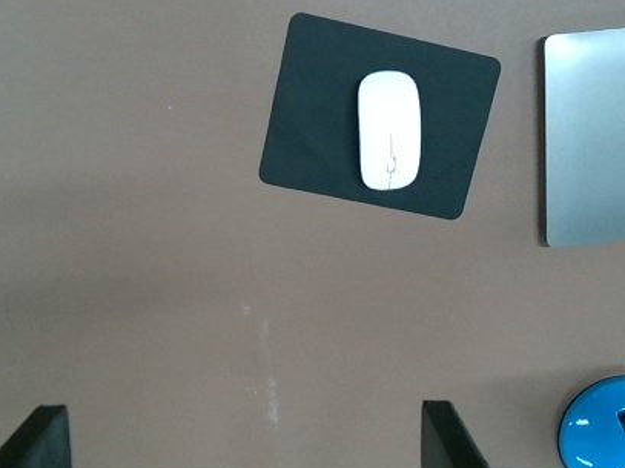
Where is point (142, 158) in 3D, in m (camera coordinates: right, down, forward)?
(-0.162, -0.072, 0.554)

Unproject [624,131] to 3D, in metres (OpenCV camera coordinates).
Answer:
(0.309, -0.103, 0.596)

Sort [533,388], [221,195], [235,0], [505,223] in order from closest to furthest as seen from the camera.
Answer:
[235,0]
[221,195]
[505,223]
[533,388]

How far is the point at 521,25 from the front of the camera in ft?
1.849

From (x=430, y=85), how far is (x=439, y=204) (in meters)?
0.119

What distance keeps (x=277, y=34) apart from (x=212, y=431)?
1.351 feet

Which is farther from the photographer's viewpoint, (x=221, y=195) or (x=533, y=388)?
(x=533, y=388)

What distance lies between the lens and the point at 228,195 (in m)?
0.573

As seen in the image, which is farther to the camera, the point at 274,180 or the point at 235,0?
the point at 274,180

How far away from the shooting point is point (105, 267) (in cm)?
57.8

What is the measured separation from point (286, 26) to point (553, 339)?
1.415 ft

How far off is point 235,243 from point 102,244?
12.9cm

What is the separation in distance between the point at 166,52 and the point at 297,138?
0.477 ft

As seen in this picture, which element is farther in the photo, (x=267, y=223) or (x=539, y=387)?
(x=539, y=387)

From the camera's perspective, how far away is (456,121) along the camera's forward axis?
58.1cm

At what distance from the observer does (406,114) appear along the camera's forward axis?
1.832 feet

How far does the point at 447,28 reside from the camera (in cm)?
55.6

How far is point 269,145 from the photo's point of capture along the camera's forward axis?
565 mm

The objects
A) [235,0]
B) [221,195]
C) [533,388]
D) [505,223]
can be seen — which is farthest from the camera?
[533,388]

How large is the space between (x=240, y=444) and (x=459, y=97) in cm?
42.4

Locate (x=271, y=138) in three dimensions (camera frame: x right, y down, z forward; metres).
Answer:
(-0.040, -0.091, 0.564)

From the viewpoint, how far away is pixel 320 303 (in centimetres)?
61.4

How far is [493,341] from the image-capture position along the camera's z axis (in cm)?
64.9
